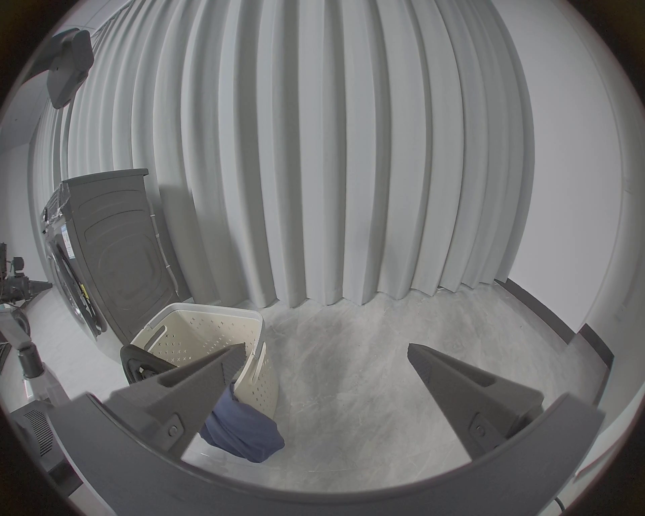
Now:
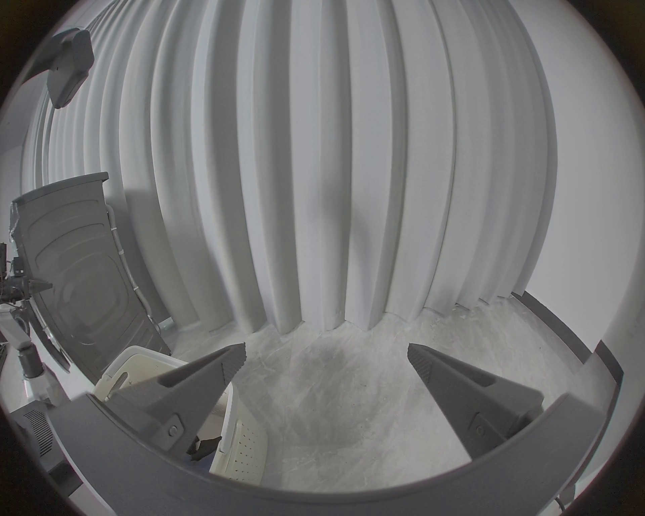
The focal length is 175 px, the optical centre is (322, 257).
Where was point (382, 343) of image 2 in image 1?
[373, 315]
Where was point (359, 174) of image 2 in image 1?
[352, 177]
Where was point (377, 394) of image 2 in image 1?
[369, 352]
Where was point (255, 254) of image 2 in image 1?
[270, 239]
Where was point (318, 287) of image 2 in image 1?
[321, 265]
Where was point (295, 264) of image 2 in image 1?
[302, 247]
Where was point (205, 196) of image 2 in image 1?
[232, 192]
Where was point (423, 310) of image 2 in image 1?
[410, 291]
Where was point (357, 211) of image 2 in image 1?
[351, 205]
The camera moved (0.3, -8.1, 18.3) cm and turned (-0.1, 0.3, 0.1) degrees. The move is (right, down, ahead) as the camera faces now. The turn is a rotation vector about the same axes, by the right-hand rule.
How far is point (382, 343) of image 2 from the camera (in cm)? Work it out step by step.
Same point in image 1: (373, 315)
Lens distortion: too large to triangulate
Depth: about 72.9 cm
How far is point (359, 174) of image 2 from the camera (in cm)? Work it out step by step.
Same point in image 1: (352, 177)
Lens distortion: small
Without the rotation = (352, 177) rotated by (0.1, -0.3, -0.1) degrees = (351, 177)
Shift in x = 351 - 359 = -8 px, too small to triangulate
Depth: about 56.2 cm
